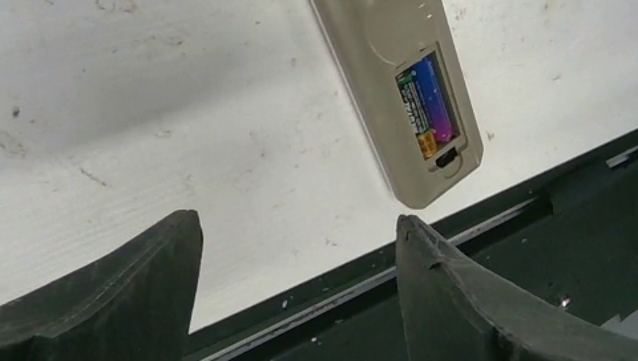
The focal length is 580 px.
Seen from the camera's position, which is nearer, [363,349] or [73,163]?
[73,163]

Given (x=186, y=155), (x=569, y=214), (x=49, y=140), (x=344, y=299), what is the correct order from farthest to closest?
(x=569, y=214) → (x=344, y=299) → (x=186, y=155) → (x=49, y=140)

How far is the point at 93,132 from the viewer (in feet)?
0.657

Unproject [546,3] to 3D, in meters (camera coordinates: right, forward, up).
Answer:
(0.112, 0.280, 0.087)

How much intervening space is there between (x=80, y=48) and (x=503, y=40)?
192mm

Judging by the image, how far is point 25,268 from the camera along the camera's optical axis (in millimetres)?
208

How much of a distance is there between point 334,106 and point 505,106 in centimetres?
10.3

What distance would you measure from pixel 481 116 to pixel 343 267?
0.103 m

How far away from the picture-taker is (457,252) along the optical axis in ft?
0.364

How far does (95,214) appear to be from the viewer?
0.698 feet

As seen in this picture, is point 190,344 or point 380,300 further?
point 380,300

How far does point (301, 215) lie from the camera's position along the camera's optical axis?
0.260m

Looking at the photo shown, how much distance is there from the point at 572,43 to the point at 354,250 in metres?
0.159

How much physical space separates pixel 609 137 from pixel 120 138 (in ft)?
0.944

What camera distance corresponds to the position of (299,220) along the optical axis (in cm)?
26.0

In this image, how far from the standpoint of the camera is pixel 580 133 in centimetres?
33.4

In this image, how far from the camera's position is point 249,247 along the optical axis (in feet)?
0.829

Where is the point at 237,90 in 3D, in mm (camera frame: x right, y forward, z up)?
(-31, 220, 34)

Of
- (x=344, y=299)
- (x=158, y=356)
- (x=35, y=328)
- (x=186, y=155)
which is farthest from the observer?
(x=344, y=299)

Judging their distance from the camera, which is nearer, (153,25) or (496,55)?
(153,25)

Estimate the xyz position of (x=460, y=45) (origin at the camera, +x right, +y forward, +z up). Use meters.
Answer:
(0.066, 0.264, 0.062)

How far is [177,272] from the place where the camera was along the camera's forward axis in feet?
0.411

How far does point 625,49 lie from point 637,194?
4.49 inches
